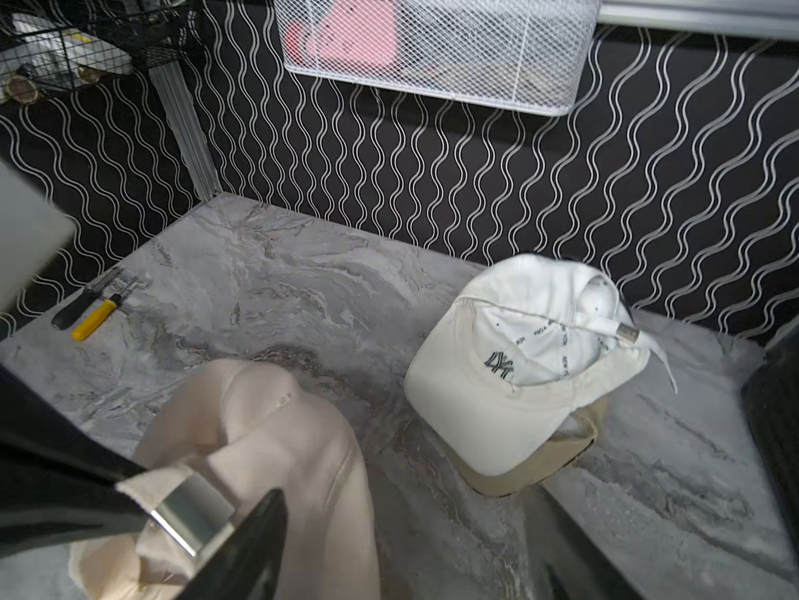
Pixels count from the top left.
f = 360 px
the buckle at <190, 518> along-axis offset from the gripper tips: 0.5 inches
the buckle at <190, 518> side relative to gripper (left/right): left
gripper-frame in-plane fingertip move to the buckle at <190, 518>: left 2.9 inches, down 1.0 inches
